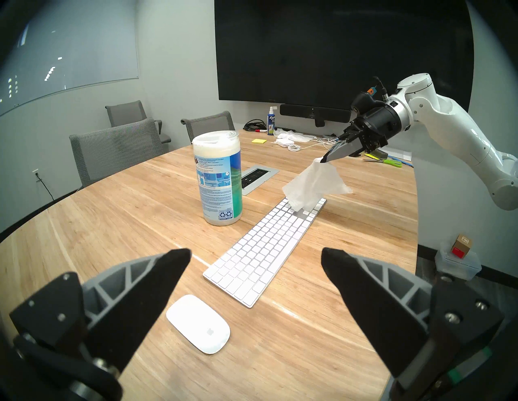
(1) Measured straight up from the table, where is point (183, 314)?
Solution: 0.6 inches
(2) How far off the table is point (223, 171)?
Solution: 6.0 inches
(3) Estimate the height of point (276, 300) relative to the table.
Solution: 0.0 inches
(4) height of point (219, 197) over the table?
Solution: 3.5 inches
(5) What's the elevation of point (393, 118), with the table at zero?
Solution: 10.9 inches
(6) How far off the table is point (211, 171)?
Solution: 6.1 inches
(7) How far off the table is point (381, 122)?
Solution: 10.5 inches
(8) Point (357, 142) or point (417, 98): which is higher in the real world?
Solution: Point (417, 98)
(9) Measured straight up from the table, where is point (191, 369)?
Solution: 0.0 inches
